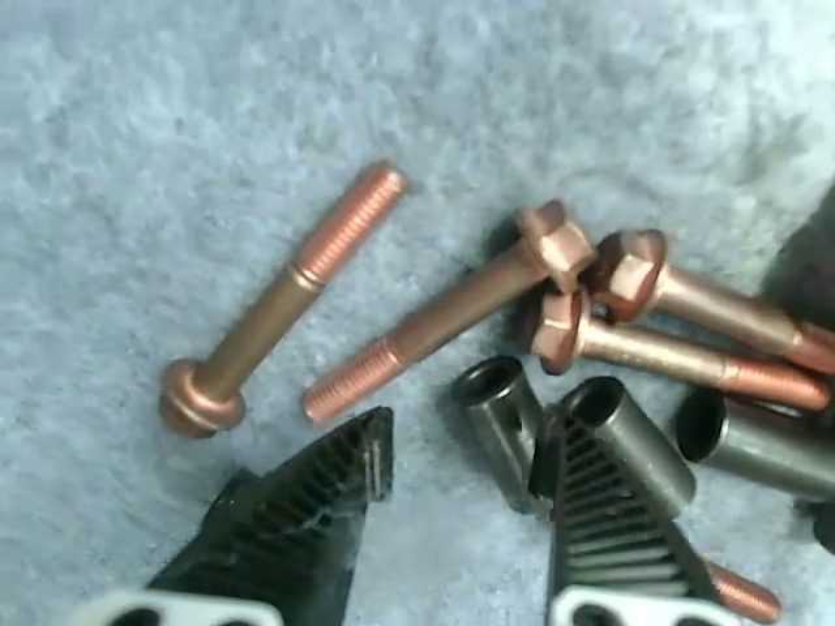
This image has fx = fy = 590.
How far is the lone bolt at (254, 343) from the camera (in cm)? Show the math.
Actual size ≈ 7.3 cm
Edge pixels: (171, 427), (404, 193)
Size in pixels = sqrt((404 - 171)^2 + (427 - 193)^2) = 330 px
Depth = focal length * actual size / size in pixels = 590 * 7.3 / 330 = 13.1 cm
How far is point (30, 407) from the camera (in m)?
0.146
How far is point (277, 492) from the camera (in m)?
0.096
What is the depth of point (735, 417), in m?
0.131
